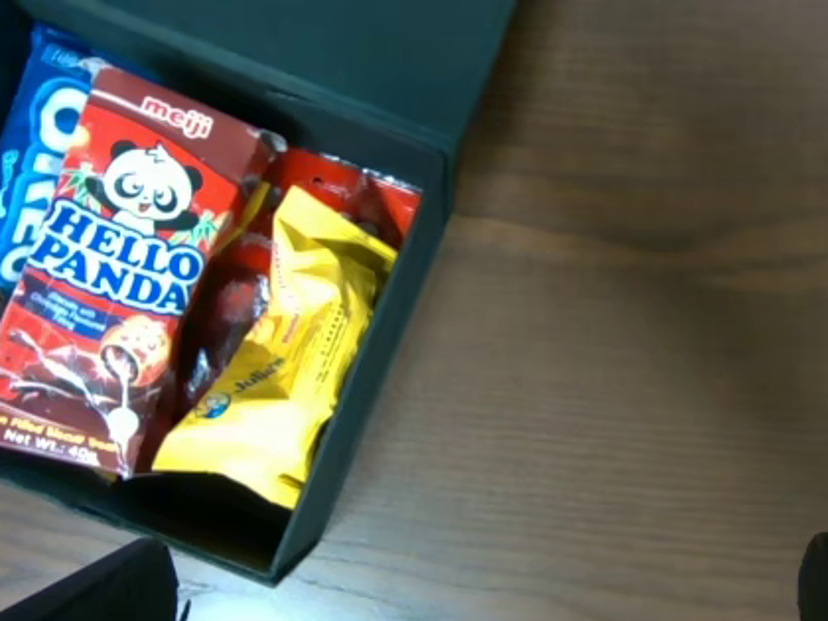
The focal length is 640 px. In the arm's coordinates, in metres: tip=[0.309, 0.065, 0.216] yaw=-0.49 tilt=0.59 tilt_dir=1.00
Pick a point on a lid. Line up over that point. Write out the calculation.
Lid: pixel (389, 60)
Where the gripper would land: (454, 492)
Gap right in the picture ≈ -0.031 m
Gap up in the picture ≈ 0.176 m
Picture right, in the arm's axes = (cos(yaw), sin(yaw)) = (cos(-0.49), sin(-0.49)) = (0.882, -0.471)
Picture up, in the arm's axes = (-sin(yaw), cos(yaw)) = (0.471, 0.882)
Move = gap right × picture right + gap up × picture up = -0.031 × (0.882, -0.471) + 0.176 × (0.471, 0.882) = (0.056, 0.170) m
New position = tip + move = (0.309, 0.065) + (0.056, 0.170) = (0.365, 0.235) m
Distance to move = √(0.056² + 0.170²) = 0.179 m
Lined up before the move (within 0.02 m)? 0.179 ≥ 0.02, so no
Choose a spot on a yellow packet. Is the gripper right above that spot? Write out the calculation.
Yellow packet: pixel (243, 436)
Where the gripper would land: (454, 492)
Gap right in the picture ≈ -0.081 m
Gap up in the picture ≈ 0.025 m
Picture right, in the arm's axes = (cos(yaw), sin(yaw)) = (cos(-0.49), sin(-0.49)) = (0.882, -0.471)
Picture up, in the arm's axes = (-sin(yaw), cos(yaw)) = (0.471, 0.882)
Move = gap right × picture right + gap up × picture up = -0.081 × (0.882, -0.471) + 0.025 × (0.471, 0.882) = (-0.060, 0.060) m
New position = tip + move = (0.309, 0.065) + (-0.060, 0.060) = (0.249, 0.125) m
Distance to move = √((-0.060)² + 0.060²) = 0.085 m
Lined up (within 0.02 m)? 0.085 ≥ 0.02, so no
